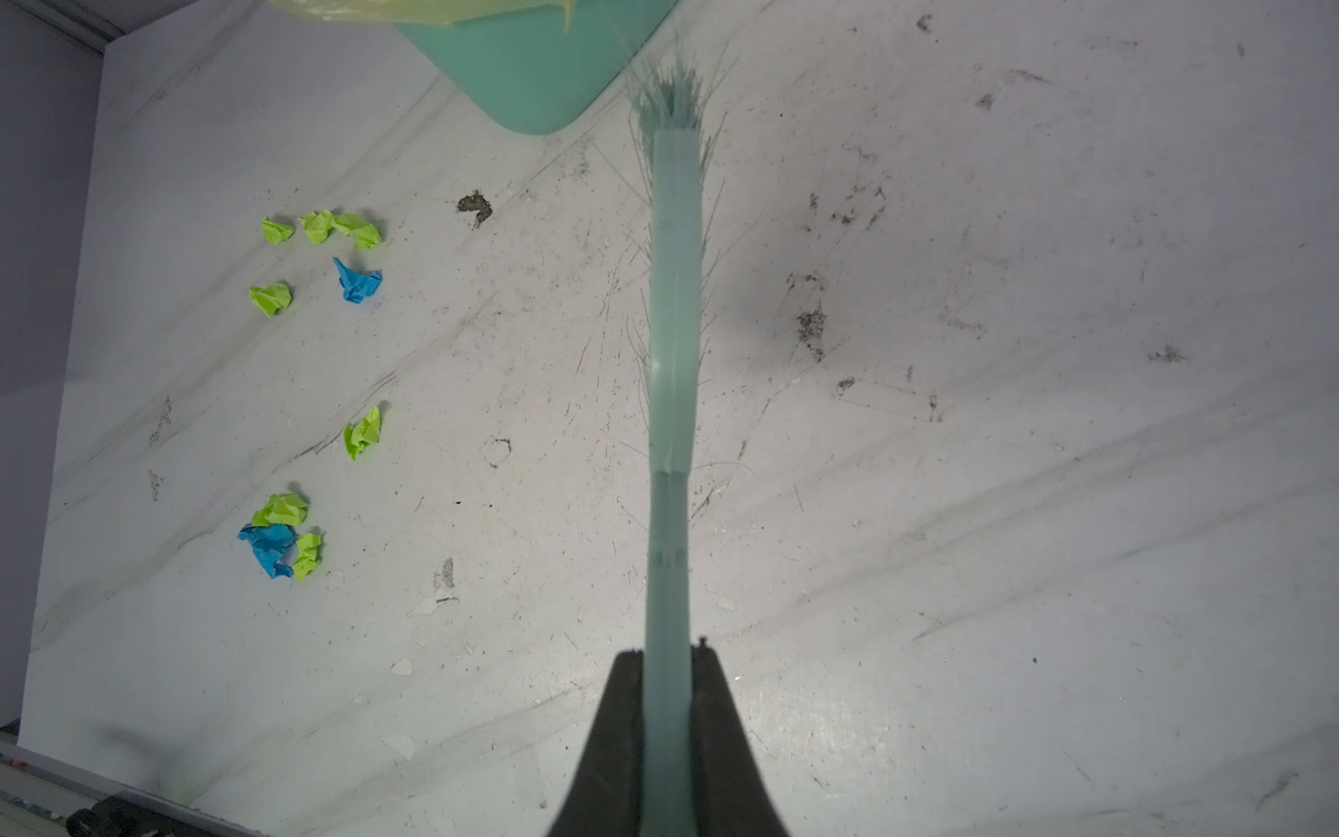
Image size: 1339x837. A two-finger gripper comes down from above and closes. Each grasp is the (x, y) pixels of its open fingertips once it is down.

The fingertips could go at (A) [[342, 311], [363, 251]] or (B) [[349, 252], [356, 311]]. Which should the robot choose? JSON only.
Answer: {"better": "B", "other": "slips"}

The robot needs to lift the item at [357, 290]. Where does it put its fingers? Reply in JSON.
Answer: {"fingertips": [[338, 248], [370, 318]]}

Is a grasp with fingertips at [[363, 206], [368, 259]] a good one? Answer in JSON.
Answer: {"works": true}

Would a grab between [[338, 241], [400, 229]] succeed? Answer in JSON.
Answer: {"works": true}

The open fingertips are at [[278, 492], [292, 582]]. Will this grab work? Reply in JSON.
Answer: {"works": true}

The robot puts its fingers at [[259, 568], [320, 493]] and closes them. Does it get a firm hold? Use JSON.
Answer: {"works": true}

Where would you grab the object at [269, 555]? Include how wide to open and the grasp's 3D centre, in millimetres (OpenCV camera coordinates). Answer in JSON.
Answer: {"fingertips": [[286, 589], [287, 481]], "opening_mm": 78, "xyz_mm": [-292, 94, 366]}

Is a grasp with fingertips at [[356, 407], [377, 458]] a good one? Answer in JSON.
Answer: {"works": true}

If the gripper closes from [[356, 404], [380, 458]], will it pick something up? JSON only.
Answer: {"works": true}

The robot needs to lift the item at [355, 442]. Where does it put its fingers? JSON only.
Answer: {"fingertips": [[358, 409], [377, 455]]}

